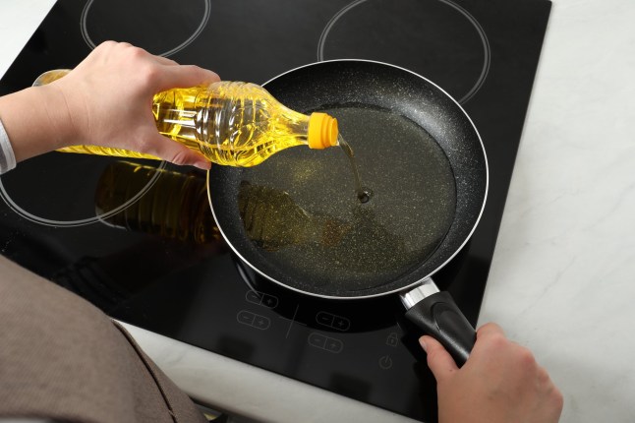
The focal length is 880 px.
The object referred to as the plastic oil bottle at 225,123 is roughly 27 centimeters long.
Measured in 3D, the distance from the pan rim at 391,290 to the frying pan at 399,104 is 21 centimeters.
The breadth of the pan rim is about 21 centimeters.
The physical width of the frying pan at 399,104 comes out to 24 centimeters.
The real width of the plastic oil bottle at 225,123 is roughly 7 centimeters.
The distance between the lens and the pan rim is 72 centimeters.
